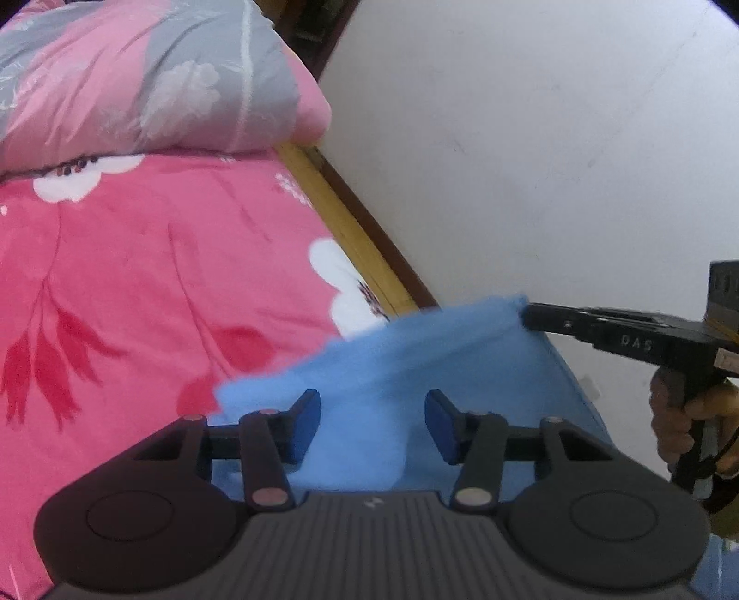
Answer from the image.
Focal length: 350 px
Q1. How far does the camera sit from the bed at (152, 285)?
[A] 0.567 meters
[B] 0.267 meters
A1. B

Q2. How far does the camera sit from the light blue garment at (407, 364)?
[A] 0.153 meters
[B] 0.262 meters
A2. A

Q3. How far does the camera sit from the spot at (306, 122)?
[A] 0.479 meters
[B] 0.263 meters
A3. A

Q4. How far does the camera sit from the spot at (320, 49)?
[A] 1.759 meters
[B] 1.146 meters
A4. B

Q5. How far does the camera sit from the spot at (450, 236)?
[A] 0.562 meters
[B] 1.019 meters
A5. B

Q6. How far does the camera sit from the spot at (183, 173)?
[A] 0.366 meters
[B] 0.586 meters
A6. A

